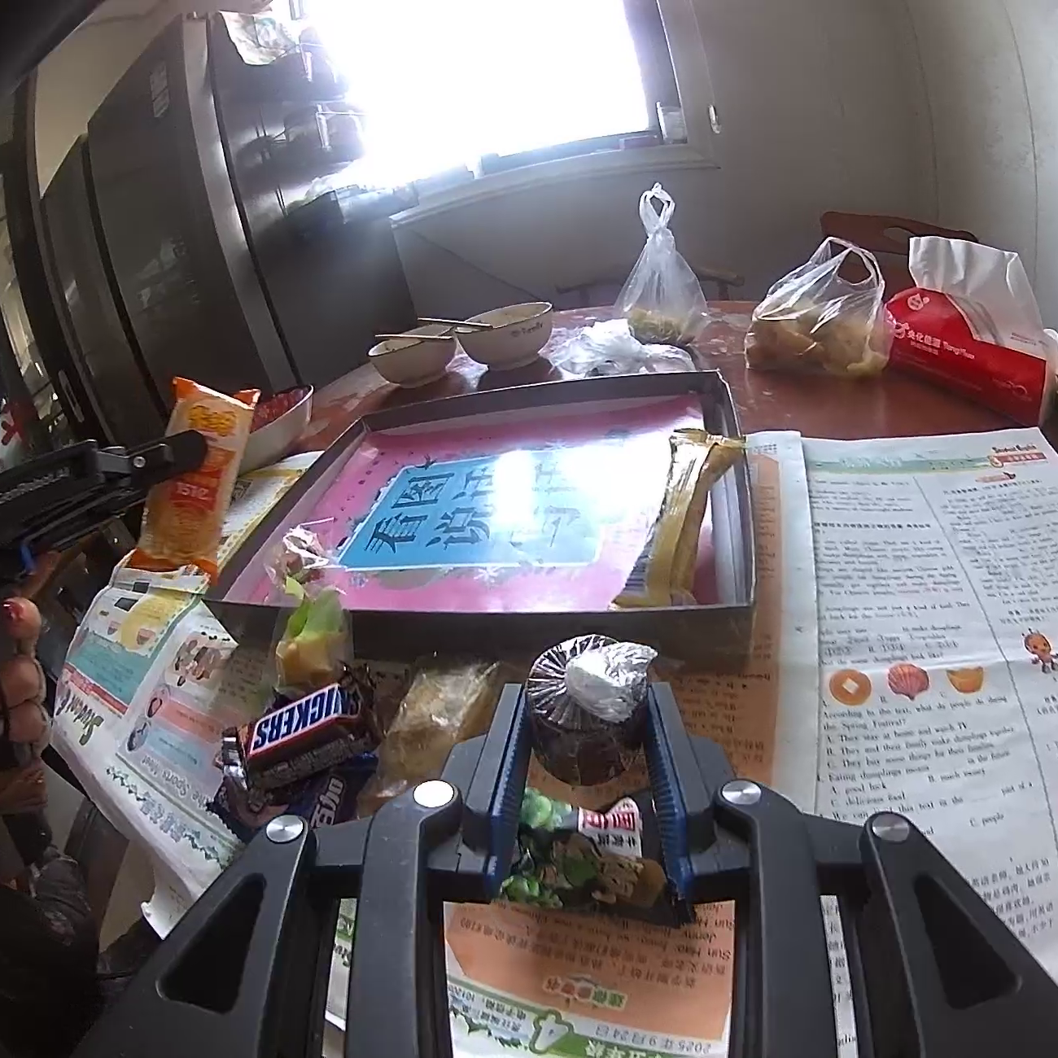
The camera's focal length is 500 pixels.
Question: Shove the yellow packet at (x=185, y=509) toward the foil-wrapped round snack at (x=588, y=688): does it go left or right in this picture?
Answer: right

Question: If the only one of the yellow packet at (x=185, y=509) and the foil-wrapped round snack at (x=588, y=688) left unmoved is the one nearest the lens, is the foil-wrapped round snack at (x=588, y=688) left unmoved?
Answer: yes

Question: In standard image coordinates, where y grows downward, which of the foil-wrapped round snack at (x=588, y=688) or the yellow packet at (x=185, y=509) has the larger y value?
Answer: the foil-wrapped round snack

Question: Would a hand coming straight in from the right edge of the frame pass the newspaper at (x=1003, y=688)'s horizontal position before reaching the yellow packet at (x=185, y=509)'s?
Answer: yes

